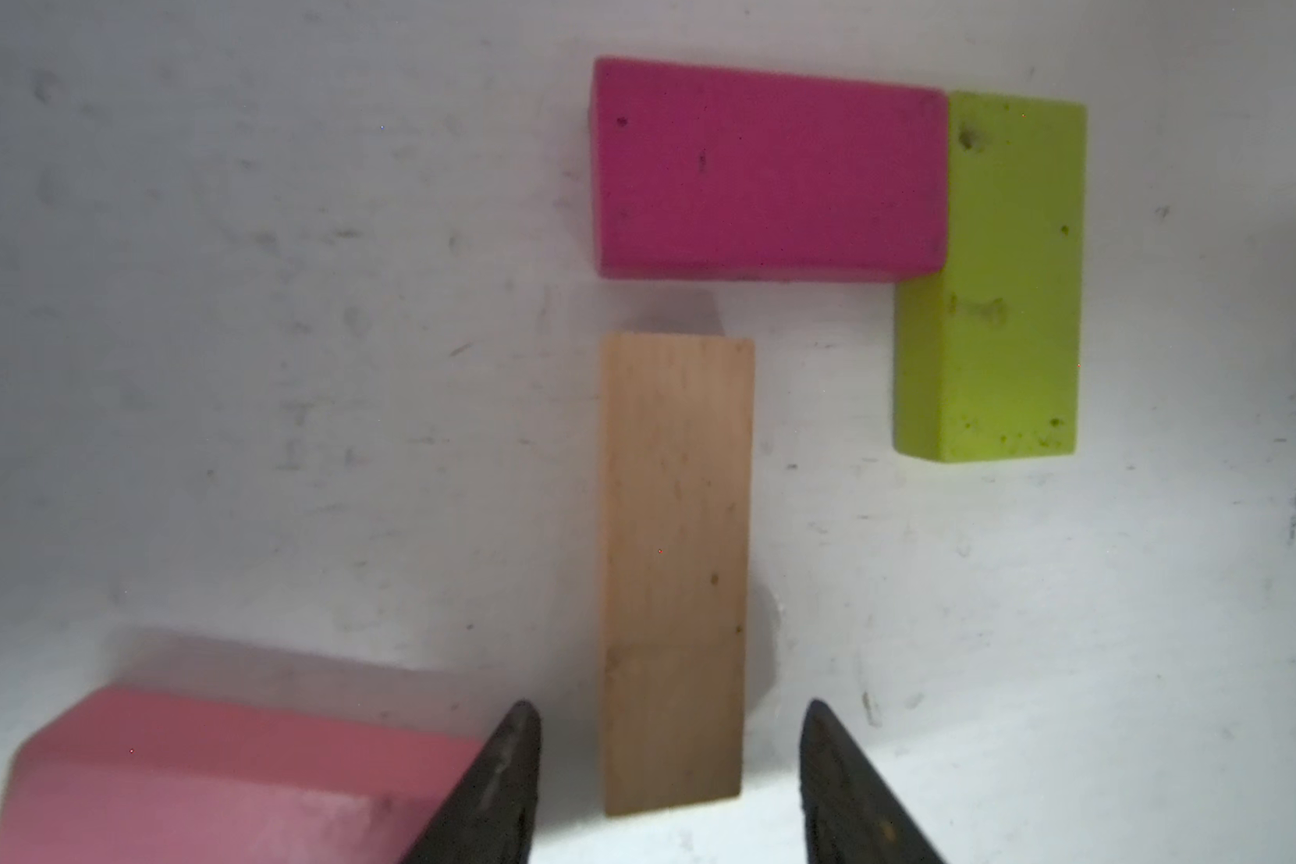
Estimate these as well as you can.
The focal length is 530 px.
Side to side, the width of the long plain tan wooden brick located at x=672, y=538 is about 2.5 centimetres.
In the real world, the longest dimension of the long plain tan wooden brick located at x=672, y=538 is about 7.4 centimetres.
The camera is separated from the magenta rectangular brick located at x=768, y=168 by 8.4 centimetres.
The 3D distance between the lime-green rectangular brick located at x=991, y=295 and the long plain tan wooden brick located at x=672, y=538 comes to 7.0 centimetres.
